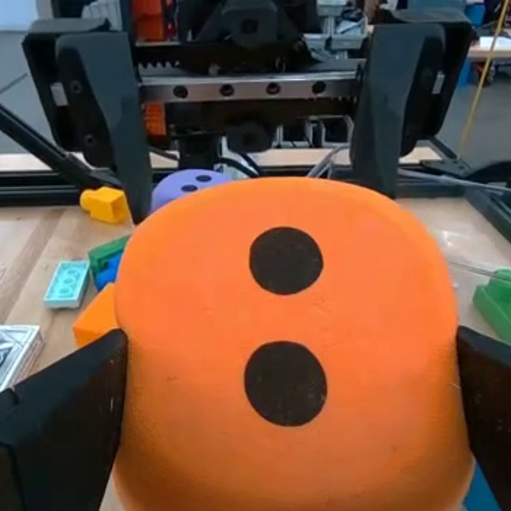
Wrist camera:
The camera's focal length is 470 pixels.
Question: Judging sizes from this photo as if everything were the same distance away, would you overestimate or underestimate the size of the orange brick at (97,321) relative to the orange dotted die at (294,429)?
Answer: underestimate

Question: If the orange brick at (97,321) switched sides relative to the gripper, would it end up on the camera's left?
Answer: no

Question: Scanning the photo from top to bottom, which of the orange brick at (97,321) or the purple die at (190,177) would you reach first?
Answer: the purple die

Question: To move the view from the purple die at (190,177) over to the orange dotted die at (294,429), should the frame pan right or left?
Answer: right

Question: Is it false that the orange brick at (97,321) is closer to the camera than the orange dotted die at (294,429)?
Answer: yes

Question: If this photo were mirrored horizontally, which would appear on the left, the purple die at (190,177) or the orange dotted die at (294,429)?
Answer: the orange dotted die

